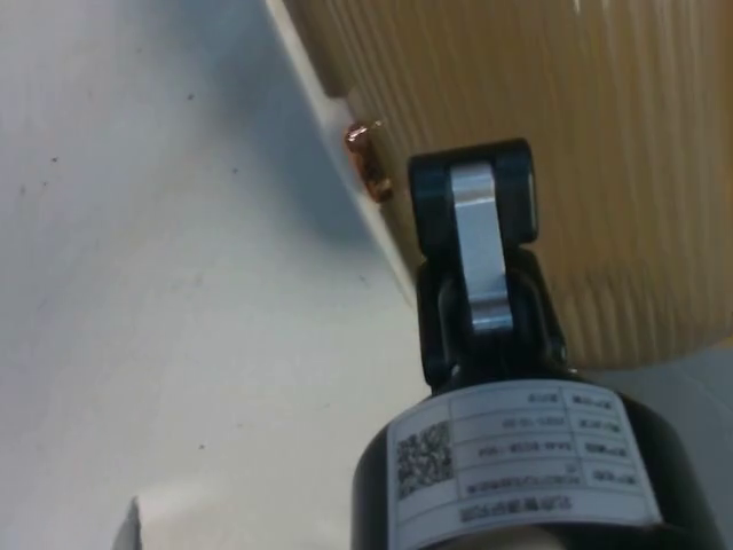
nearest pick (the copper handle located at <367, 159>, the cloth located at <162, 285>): the copper handle
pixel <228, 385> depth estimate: 22.5 inches
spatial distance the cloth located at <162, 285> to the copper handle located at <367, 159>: 9.0 inches
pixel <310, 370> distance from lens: 23.4 inches
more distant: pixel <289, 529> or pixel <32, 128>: pixel <289, 529>
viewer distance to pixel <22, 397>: 20.0 inches
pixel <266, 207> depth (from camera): 19.6 inches
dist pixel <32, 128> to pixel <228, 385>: 9.8 inches
